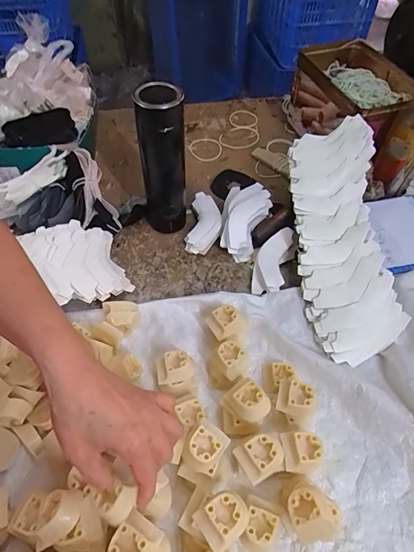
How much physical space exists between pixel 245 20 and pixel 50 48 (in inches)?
59.67

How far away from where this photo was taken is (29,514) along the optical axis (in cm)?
34.8

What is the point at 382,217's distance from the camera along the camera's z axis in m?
0.61

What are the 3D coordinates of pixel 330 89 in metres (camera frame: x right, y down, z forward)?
(0.213, -0.320, 0.630)

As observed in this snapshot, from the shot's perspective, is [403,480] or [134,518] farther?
[403,480]

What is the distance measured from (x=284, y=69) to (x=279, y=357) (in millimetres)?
1618

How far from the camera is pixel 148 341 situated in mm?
504

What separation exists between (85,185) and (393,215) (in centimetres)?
51.5

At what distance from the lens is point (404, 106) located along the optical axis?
0.60 metres

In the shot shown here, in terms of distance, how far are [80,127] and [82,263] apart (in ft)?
0.84

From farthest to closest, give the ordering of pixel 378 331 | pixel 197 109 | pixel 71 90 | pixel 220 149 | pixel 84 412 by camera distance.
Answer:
pixel 197 109 → pixel 220 149 → pixel 71 90 → pixel 378 331 → pixel 84 412

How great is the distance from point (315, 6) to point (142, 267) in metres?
1.54

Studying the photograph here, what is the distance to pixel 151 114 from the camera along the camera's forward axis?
45.5 centimetres

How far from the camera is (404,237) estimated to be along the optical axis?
59.4 cm

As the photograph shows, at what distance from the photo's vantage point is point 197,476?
1.236 ft

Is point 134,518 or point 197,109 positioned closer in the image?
point 134,518

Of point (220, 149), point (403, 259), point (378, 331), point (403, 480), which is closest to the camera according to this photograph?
point (403, 480)

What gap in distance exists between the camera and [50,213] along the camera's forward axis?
562mm

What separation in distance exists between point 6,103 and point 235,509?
2.162 feet

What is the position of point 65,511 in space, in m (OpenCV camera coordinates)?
(-0.124, 0.207, 0.322)

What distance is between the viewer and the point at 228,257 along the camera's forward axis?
586 millimetres

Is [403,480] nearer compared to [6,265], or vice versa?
[6,265]

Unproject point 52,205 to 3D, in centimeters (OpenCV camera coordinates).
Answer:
(-24.0, -11.0, 57.1)
